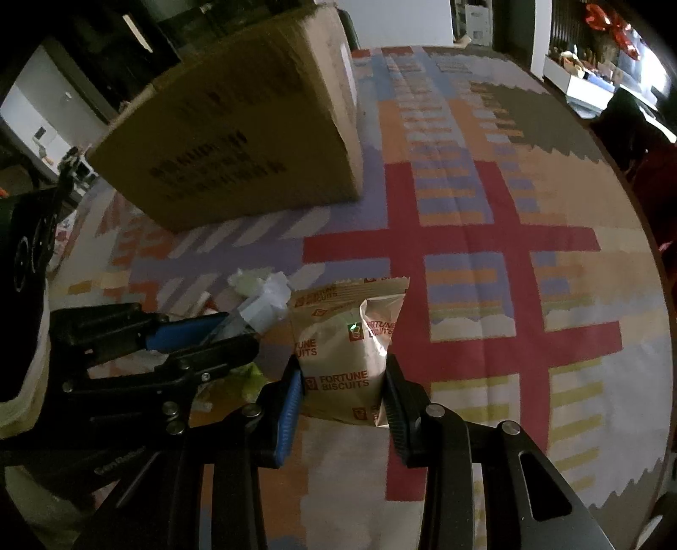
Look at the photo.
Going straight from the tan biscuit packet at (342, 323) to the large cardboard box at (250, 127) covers 5.2 inches.
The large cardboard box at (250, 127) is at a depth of 5.2 inches.
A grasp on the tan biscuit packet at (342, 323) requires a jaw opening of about 1.6 inches.
